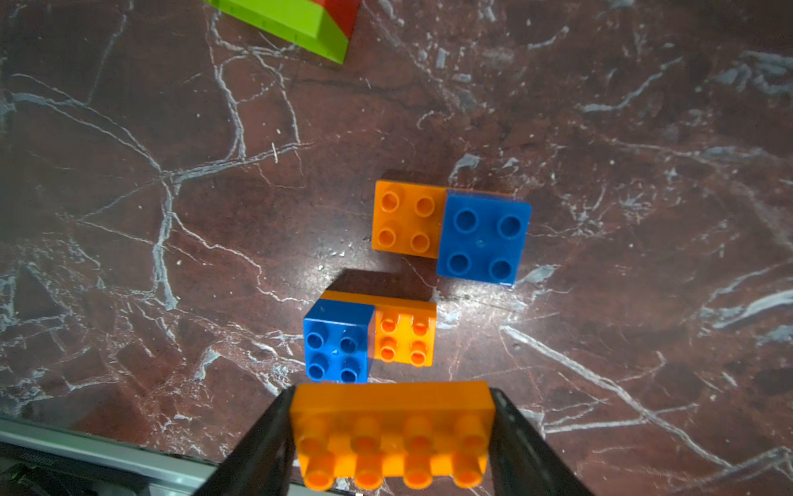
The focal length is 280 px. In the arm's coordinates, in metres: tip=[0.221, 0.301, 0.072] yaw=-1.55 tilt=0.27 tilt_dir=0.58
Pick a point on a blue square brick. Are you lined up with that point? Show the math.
Blue square brick: pixel (485, 221)
Spot straight below the gripper: (391, 402)
Gap right in the picture ~ 0.032 m
Gap up in the picture ~ 0.054 m
Picture right, in the arm's axes = (cos(yaw), sin(yaw)) = (cos(-1.55), sin(-1.55)) = (0.021, -1.000)
Picture up, in the arm's axes = (-sin(yaw), cos(yaw)) = (1.000, 0.021)
Move = gap right * picture right + gap up * picture up = 0.032 * (0.021, -1.000) + 0.054 * (1.000, 0.021) = (0.055, -0.031) m
New position = tip + move = (0.221, 0.301) + (0.055, -0.031) = (0.276, 0.270) m
Length of the move = sqrt(0.055**2 + (-0.031)**2) = 0.063 m
Lined up (within 0.02 m)? 0.063 >= 0.02, so no
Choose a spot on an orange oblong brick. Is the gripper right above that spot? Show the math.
Orange oblong brick: pixel (411, 431)
Spot straight below the gripper: (391, 402)
Gap right in the picture ~ 0.008 m
Gap up in the picture ~ 0.002 m
Picture right, in the arm's axes = (cos(yaw), sin(yaw)) = (cos(-1.55), sin(-1.55)) = (0.021, -1.000)
Picture up, in the arm's axes = (-sin(yaw), cos(yaw)) = (1.000, 0.021)
Move = gap right * picture right + gap up * picture up = 0.008 * (0.021, -1.000) + 0.002 * (1.000, 0.021) = (0.002, -0.008) m
New position = tip + move = (0.221, 0.301) + (0.002, -0.008) = (0.223, 0.293) m
Length of the move = sqrt(0.002**2 + (-0.008)**2) = 0.008 m
Lined up (within 0.02 m)? 0.008 < 0.02, so yes
